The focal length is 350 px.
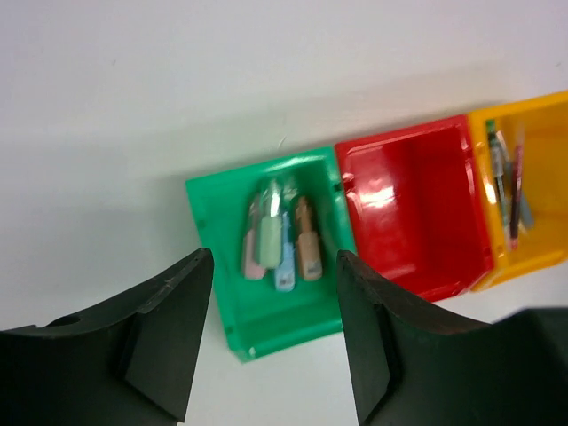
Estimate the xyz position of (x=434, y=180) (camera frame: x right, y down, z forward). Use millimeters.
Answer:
(145, -36, 338)

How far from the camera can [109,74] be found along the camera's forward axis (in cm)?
31.7

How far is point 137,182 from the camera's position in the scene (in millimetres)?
329

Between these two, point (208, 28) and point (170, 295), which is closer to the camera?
point (170, 295)

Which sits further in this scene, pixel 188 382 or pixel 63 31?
pixel 63 31

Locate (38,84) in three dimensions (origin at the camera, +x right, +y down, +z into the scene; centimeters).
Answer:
(-22.5, -12.0, 31.0)

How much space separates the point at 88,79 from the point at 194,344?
299 mm

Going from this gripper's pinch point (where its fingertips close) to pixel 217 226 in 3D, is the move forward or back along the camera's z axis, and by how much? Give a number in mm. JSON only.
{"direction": "forward", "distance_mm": 188}

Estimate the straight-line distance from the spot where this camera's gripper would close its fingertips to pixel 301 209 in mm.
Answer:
191

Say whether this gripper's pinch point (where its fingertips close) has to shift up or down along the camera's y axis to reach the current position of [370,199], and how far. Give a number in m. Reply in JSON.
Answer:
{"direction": "up", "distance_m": 0.035}

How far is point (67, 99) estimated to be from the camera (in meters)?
0.315

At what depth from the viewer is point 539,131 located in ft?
1.131

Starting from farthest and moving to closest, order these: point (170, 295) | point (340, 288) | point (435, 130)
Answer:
point (435, 130) > point (340, 288) > point (170, 295)

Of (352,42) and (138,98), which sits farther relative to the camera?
(352,42)

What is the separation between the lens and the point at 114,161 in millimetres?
325

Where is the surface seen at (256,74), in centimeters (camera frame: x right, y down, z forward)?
(-2.9, -13.8, 33.5)

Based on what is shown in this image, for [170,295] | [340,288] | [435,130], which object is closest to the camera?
[170,295]

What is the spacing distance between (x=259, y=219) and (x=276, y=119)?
0.101m

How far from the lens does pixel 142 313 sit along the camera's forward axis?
0.265 ft

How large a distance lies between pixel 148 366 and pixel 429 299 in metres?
0.305

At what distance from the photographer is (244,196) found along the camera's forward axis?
0.338 m

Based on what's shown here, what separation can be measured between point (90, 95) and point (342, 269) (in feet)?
1.000

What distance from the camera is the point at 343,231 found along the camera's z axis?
28.0cm

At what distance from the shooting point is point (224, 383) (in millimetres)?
360

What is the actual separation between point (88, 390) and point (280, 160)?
0.225 metres

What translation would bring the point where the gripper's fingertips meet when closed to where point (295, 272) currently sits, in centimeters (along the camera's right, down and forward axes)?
(1.5, 4.0, 20.4)

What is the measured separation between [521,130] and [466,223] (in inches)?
5.29
